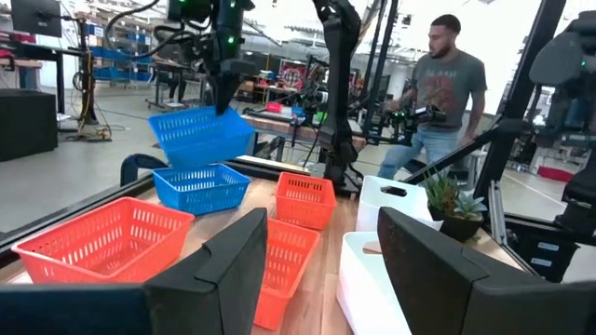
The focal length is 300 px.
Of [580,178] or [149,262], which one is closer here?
[149,262]

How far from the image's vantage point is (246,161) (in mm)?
852

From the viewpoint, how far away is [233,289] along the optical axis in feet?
0.21

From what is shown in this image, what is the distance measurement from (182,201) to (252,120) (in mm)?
1388

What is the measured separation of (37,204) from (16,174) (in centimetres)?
65.0

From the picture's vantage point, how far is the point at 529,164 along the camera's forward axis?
12.128ft

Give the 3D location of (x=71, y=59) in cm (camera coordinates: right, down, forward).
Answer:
(-288.3, -140.0, 375.4)

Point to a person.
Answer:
[443,93]

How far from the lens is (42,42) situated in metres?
3.21

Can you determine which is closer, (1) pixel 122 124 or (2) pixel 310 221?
(2) pixel 310 221

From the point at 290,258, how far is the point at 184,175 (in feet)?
0.94

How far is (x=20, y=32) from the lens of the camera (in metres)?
2.93

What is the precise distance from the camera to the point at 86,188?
7.771 feet

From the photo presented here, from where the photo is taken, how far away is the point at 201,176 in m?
0.61

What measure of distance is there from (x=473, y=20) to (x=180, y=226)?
3.77m

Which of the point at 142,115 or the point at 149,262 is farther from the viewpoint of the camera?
the point at 142,115

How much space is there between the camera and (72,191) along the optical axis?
2299 mm

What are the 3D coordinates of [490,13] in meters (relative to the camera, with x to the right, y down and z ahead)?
(1.963, -1.618, 3.077)
